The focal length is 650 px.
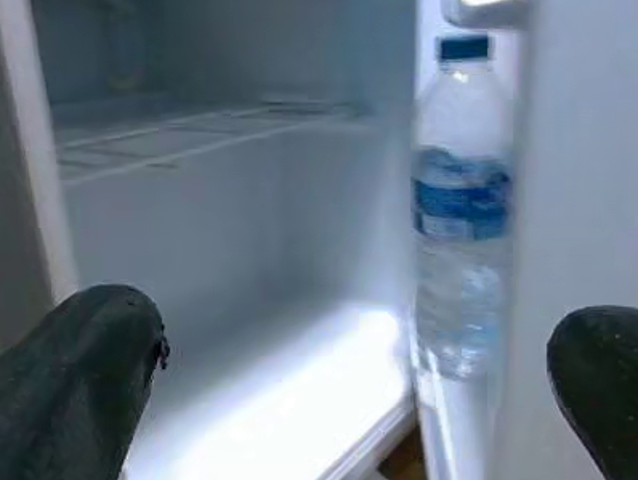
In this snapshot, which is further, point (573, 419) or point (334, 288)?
point (334, 288)

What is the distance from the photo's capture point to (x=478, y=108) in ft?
1.16

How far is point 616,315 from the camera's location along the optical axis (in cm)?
8.9

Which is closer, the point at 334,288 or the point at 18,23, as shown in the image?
the point at 18,23

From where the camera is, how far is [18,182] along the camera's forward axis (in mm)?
201

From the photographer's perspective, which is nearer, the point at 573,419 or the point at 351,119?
the point at 573,419

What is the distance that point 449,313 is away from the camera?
1.344 feet

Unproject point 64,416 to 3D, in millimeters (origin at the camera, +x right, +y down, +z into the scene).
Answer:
(-27, 19, 67)

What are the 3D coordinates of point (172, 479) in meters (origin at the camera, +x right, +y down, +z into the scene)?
(-0.089, 0.145, 0.385)

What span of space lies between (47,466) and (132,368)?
23 mm

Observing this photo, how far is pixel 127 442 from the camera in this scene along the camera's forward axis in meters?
0.09

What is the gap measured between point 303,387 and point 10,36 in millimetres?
342

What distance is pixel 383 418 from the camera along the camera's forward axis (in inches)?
17.35

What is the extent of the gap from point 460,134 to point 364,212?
191 millimetres

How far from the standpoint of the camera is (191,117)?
19.58 inches

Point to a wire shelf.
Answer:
[181, 135]

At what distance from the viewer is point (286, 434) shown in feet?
1.39
